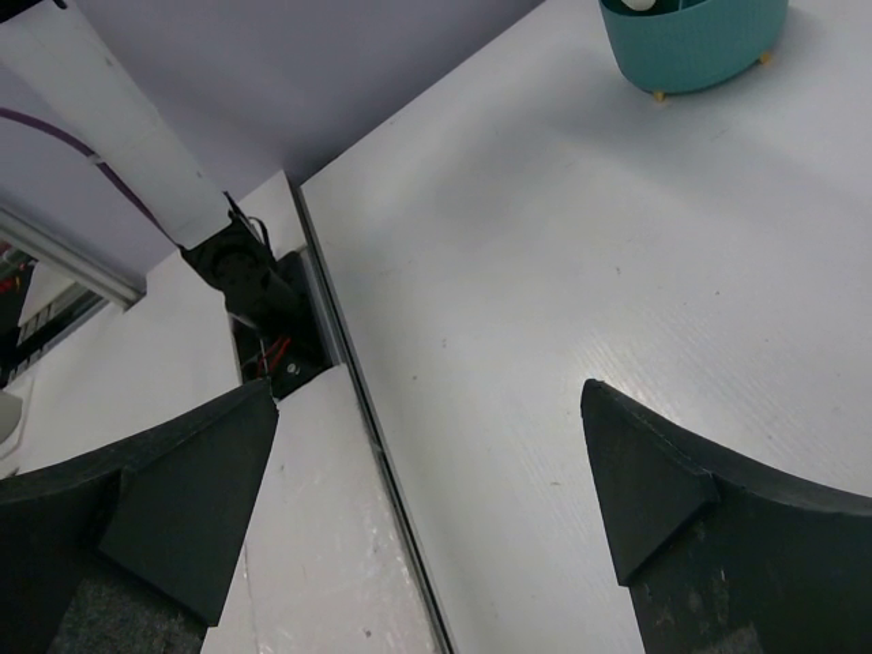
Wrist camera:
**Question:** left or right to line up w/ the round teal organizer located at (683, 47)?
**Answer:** right

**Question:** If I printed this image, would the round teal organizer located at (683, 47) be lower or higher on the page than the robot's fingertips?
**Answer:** higher

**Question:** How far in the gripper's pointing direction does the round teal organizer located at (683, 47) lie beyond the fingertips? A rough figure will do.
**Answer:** 38 centimetres

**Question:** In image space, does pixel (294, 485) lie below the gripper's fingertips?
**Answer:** yes

